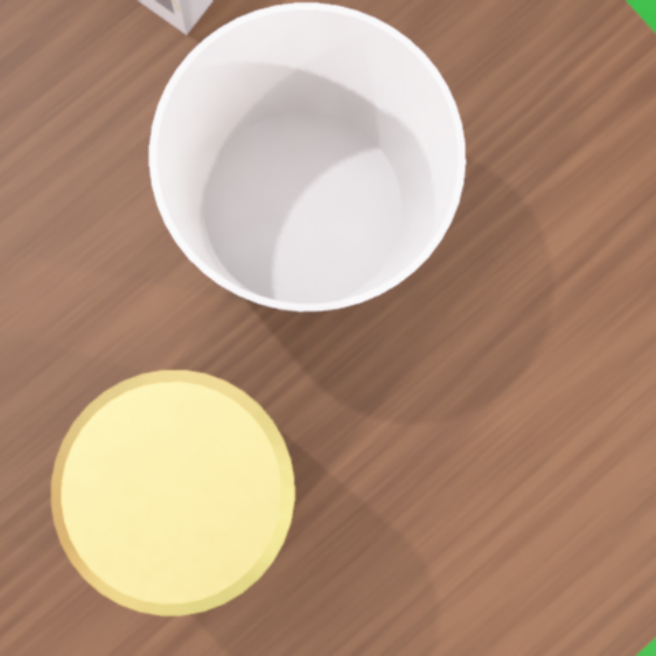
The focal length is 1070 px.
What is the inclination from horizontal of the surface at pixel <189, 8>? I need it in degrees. 90°.
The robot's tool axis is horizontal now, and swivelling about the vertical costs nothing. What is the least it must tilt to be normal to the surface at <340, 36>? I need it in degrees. 7°.
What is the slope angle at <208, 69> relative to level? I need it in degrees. 83°.
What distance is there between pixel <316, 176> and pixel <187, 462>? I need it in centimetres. 16.2 cm.
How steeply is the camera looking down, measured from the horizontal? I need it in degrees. 83°.
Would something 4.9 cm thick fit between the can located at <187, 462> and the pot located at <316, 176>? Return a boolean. False
